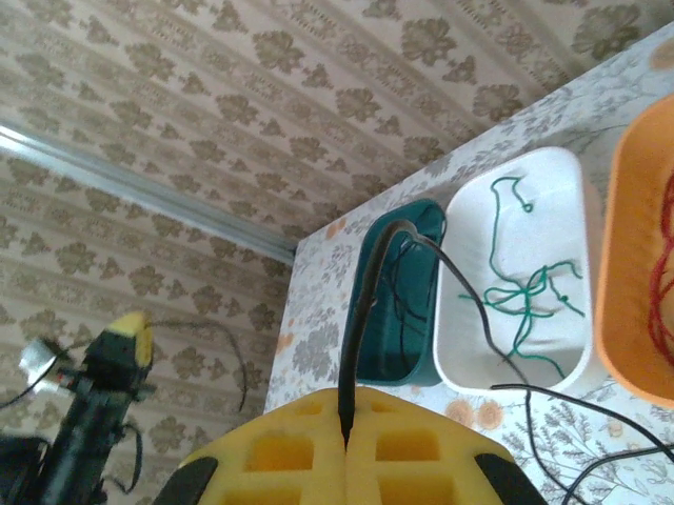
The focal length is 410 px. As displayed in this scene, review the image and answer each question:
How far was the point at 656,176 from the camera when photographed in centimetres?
35.3

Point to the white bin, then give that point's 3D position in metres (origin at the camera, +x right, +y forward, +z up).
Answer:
[463,363], at (0.133, 0.440, -0.119)

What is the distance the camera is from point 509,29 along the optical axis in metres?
0.47

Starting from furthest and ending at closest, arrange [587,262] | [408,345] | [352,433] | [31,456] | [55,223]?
1. [55,223]
2. [408,345]
3. [31,456]
4. [587,262]
5. [352,433]

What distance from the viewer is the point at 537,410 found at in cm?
38.8

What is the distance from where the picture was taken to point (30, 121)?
751mm

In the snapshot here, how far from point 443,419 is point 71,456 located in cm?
48.1

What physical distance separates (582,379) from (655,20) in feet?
1.30

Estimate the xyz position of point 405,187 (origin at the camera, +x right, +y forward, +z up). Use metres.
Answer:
(0.113, 0.708, 0.111)

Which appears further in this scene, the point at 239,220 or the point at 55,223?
the point at 239,220

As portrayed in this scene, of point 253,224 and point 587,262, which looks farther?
point 253,224

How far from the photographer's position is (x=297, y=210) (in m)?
0.91

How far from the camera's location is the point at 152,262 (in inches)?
34.51

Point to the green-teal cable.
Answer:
(523, 296)

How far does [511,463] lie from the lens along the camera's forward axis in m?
0.06

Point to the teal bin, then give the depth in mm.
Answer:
(399, 347), 572 mm

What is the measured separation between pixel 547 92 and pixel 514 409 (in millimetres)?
402

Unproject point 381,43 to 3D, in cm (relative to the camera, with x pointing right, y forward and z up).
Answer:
(5.2, 51.1, 26.1)

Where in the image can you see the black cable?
[364, 305]

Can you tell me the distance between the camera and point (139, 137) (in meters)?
0.75

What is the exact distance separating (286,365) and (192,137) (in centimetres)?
47.2
